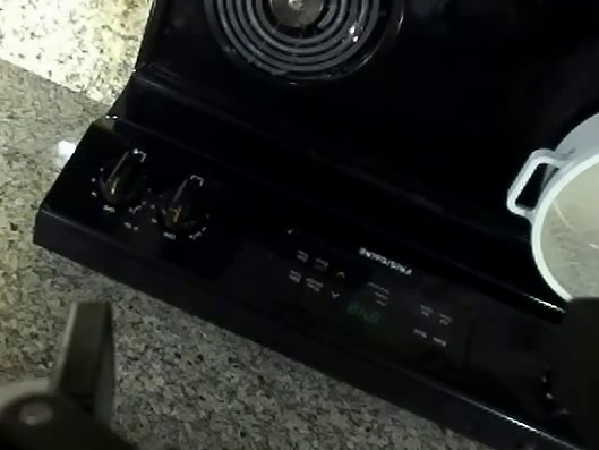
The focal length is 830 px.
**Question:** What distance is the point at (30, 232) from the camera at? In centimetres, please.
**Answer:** 95.3

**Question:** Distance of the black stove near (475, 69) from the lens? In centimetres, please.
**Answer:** 100.9

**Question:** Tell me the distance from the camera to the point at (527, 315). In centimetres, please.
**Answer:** 101.9

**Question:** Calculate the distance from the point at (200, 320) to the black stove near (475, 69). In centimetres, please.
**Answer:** 43.1

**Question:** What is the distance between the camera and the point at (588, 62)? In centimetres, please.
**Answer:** 98.2

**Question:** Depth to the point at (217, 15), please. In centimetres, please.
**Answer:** 101.1

